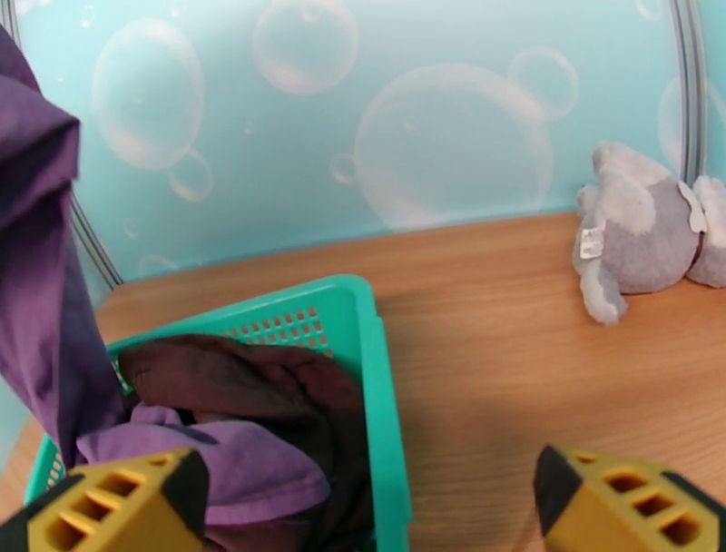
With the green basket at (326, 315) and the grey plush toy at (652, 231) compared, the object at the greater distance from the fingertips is the grey plush toy.
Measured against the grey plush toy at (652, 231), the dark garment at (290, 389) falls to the left in the image.
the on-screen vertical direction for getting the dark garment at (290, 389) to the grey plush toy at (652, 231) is up
